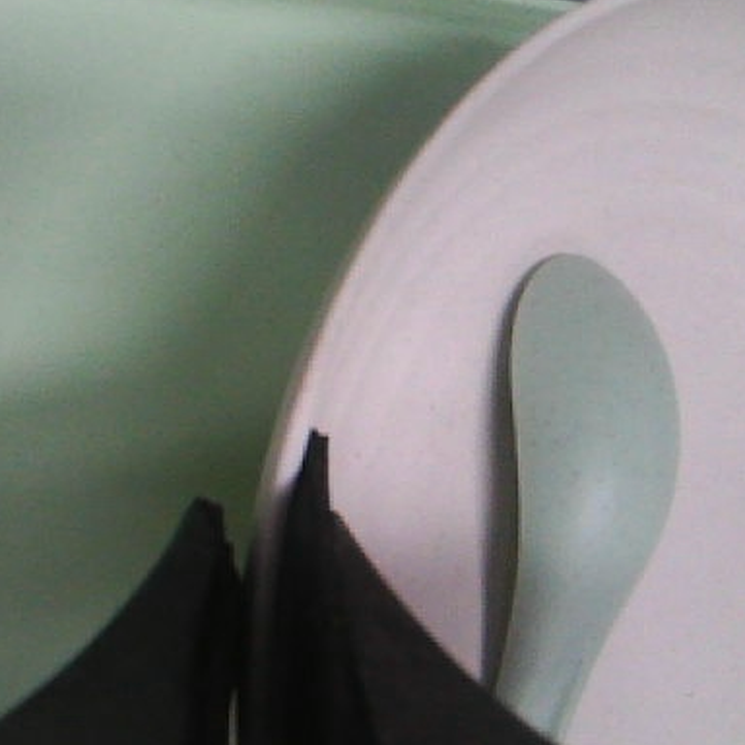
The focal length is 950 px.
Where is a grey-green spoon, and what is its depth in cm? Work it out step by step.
Position in the image: (588, 363)
Endpoints: (583, 683), (599, 266)
Apparent size = sqrt((599 - 583)^2 + (683 - 266)^2) = 417 px
Physical size: about 8.4 cm
Distance from the camera = focal length * physical size / apparent size = 950 * 8.4 / 417 = 19.1 cm
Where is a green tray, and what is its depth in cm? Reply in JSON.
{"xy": [10, 210], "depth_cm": 17.1}
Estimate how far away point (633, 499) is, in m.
0.195
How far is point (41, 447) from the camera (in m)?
0.169
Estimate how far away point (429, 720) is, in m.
0.075
